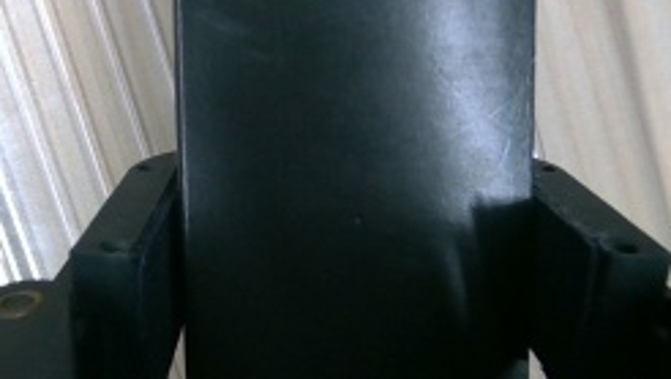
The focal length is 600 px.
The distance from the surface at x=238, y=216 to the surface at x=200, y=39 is 2.4 centimetres.
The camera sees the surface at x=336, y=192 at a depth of 8.0 centimetres.
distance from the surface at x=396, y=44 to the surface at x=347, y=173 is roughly 1.8 centimetres
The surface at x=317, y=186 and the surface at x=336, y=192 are 0.3 centimetres apart.
